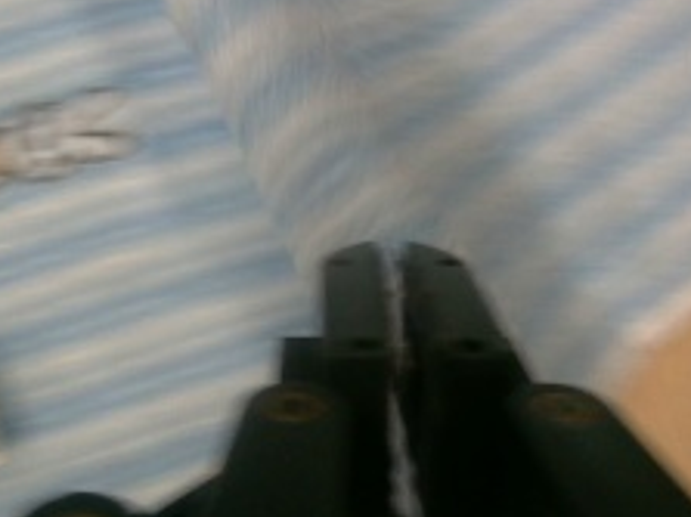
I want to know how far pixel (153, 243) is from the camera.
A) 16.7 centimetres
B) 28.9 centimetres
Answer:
A
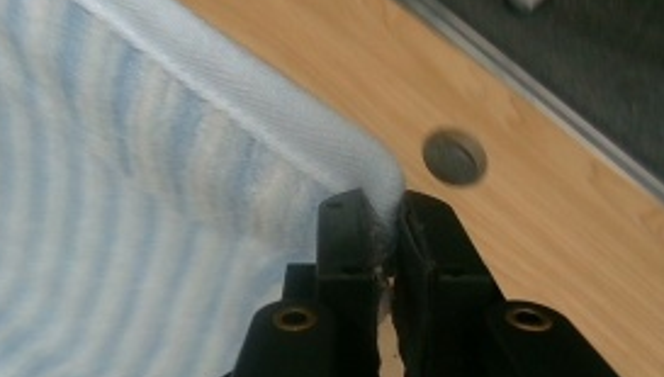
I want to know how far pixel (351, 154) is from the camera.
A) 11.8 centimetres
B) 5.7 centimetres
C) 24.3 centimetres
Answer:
A
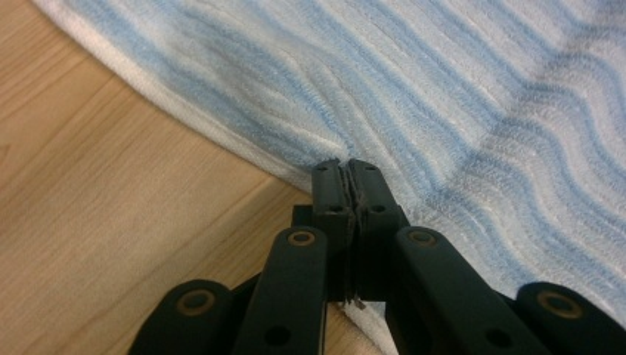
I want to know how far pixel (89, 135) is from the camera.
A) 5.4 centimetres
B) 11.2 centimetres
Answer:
B
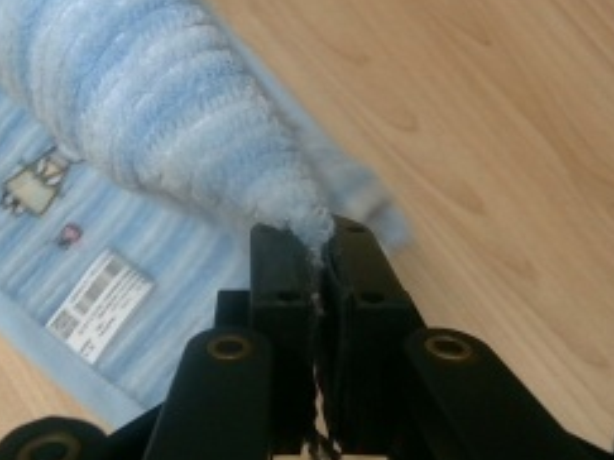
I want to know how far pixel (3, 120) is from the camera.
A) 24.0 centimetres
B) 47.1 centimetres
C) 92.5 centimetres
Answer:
A
